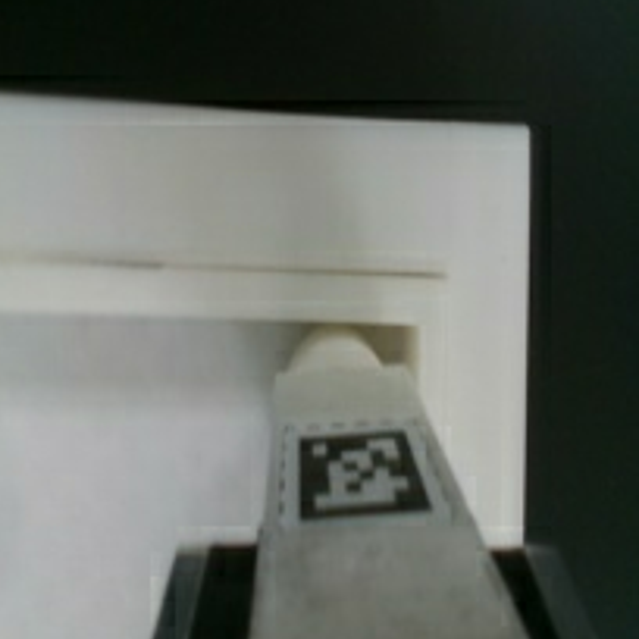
<question>what depth is point (x=67, y=32) at</question>
<answer>Around 14.2cm</answer>
<question>Depth of point (x=26, y=321) from the viewer?</question>
<answer>Around 14.3cm</answer>
<question>20cm: is point (x=402, y=117) farther than that from the camera? (yes/no)</question>
<answer>No</answer>
<question>So how far away from us is point (x=624, y=83) in this picture?</question>
<answer>Around 14.9cm</answer>
<question>What's the z-distance of point (x=568, y=509) from the camera?</question>
<answer>Around 15.3cm</answer>
<question>Check whether the distance from the camera to point (x=126, y=205) exceeds 19cm. (yes/no)</question>
<answer>No</answer>
<question>How far is point (x=568, y=509) away from point (x=67, y=32)?</question>
<answer>Around 16.9cm</answer>
